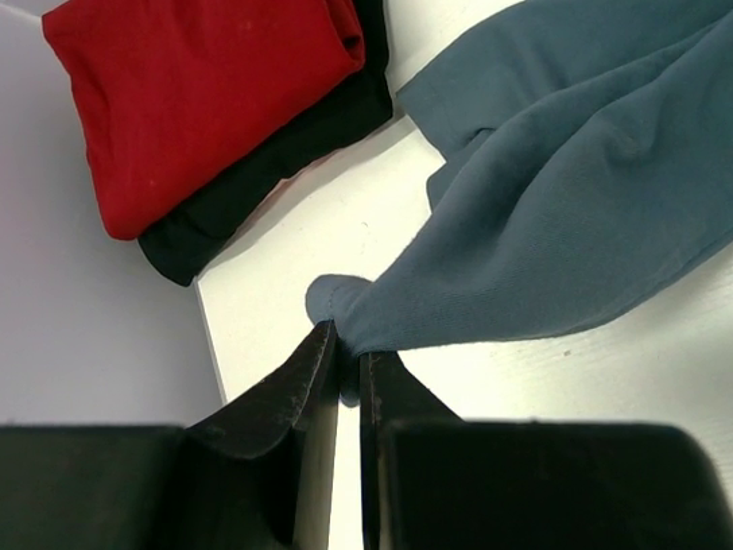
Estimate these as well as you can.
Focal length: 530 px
(1) Of the spot at column 249, row 198 and the spot at column 64, row 299, which is a longer way from the camera?
Solution: The spot at column 64, row 299
(2) Not the pixel distance, the real one: how far is the spot at column 717, row 38 from the spot at column 99, row 277 in cm? Round it.
Solution: 48 cm
(3) Depth to the spot at column 717, row 38, please. Give it in cm. Round it.
Solution: 21 cm
(4) Please determine how far apart the spot at column 64, row 299 and the spot at column 691, row 144 are. Give it in cm. Round it.
Solution: 47 cm
(5) For the log: distance between the spot at column 249, row 198 and the spot at column 499, row 204 in cm? Round it.
Solution: 23 cm
(6) Depth to the spot at column 691, row 144, please. Give it in cm. Round it.
Solution: 22 cm
(7) Compute the depth of the spot at column 99, row 277 in camera coordinates. Give it in cm. Round it.
Solution: 48 cm
